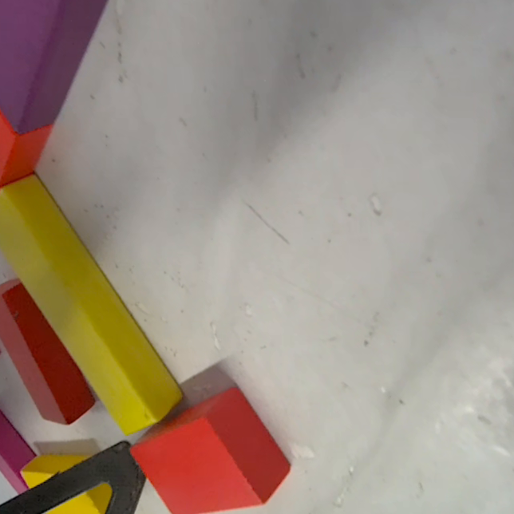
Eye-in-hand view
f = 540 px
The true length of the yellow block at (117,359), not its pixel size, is 8.9 cm.
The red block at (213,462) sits 16.2 cm from the camera.
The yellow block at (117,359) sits 17.9 cm from the camera.
